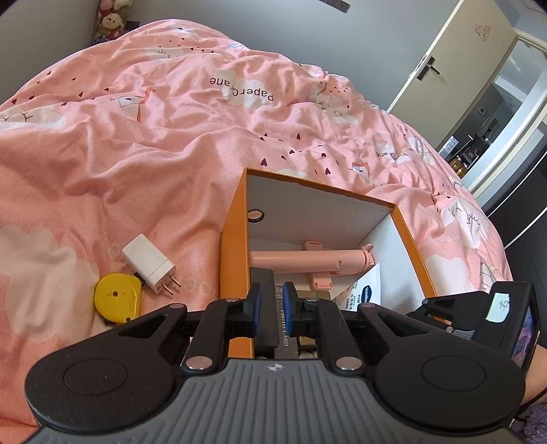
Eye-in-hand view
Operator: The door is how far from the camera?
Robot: 141.8cm
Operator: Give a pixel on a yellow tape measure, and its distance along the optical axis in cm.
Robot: (116, 301), 21.2cm
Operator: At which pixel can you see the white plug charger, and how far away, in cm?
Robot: (149, 268), 23.4cm
